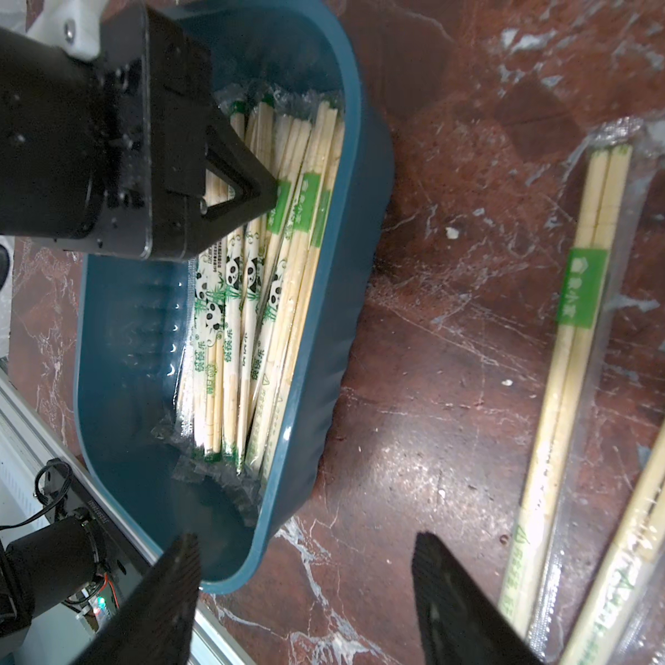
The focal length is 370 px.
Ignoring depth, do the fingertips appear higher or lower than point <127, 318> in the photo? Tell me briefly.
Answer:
The fingertips are lower in the photo.
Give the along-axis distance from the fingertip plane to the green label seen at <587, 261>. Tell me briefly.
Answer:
About 7.0 centimeters.
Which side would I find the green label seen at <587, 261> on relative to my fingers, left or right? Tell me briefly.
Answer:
That's right.
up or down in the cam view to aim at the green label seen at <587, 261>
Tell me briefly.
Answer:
Up in the wrist-cam view.
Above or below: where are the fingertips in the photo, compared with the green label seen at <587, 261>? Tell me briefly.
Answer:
In the photo, the fingertips are below the green label seen at <587, 261>.
